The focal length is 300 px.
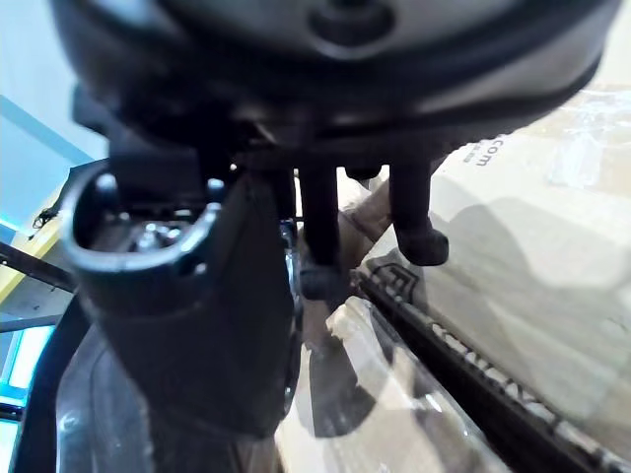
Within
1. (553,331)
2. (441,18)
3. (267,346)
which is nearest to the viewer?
(441,18)

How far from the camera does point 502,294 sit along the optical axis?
106 mm

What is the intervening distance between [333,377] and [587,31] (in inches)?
4.57

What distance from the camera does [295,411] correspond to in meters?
0.11

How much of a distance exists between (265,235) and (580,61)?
0.06 metres

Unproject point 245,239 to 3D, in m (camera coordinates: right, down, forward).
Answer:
(-0.014, -0.001, 0.055)

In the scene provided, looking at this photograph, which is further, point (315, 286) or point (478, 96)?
point (315, 286)

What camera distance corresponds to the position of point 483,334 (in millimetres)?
101

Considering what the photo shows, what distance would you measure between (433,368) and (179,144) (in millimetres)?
100

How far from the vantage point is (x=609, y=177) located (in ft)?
0.35

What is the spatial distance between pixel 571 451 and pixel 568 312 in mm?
39

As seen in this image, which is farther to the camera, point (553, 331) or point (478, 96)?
point (553, 331)

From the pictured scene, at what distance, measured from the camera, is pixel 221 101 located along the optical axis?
0.05 m

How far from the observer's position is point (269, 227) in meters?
0.07

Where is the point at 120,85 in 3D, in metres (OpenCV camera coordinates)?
(-0.033, -0.026, 0.048)

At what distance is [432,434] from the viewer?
0.295 ft

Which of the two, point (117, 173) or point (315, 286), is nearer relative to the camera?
point (117, 173)

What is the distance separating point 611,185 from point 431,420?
10.4 centimetres

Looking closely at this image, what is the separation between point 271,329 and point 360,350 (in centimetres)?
5.8

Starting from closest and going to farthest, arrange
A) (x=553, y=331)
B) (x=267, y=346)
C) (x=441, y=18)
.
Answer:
(x=441, y=18) → (x=267, y=346) → (x=553, y=331)

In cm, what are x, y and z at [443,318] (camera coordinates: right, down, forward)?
(4.3, 2.7, 10.8)

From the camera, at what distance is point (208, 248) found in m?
0.05

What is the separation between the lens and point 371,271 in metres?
0.13
